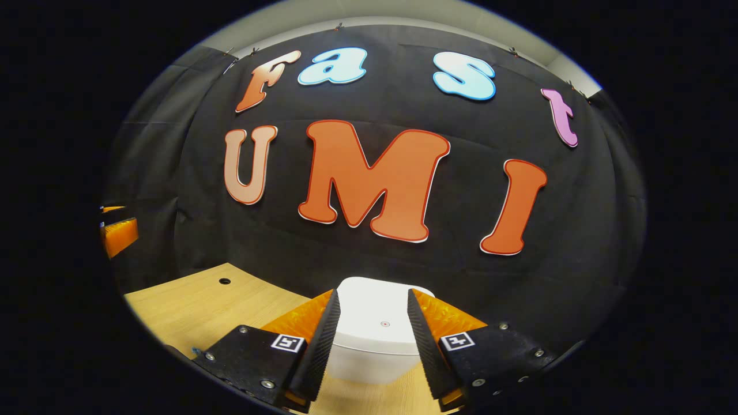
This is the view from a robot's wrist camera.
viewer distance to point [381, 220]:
43 cm
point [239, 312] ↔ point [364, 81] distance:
88 cm
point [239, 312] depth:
40 cm
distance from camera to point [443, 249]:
42 cm
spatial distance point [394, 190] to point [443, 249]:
21 cm
